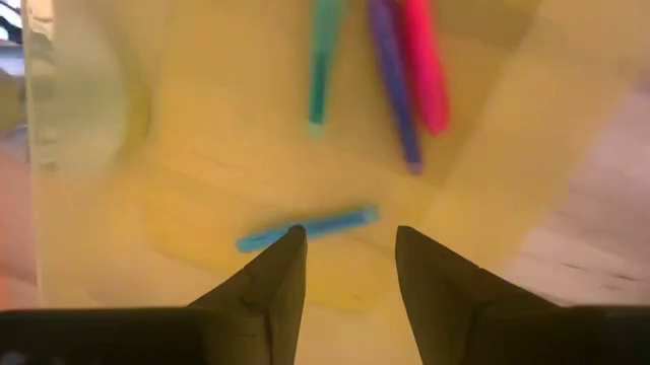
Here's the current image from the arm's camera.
| fingertips to the green marker at (321,49) | left 0.011 m, up 0.062 m and forward 0.080 m |
| approach-axis distance from the gripper tips to the blue marker at (321,227) | 0.081 m |
| hand lateral shift for the blue marker at (321,227) | left 0.011 m |
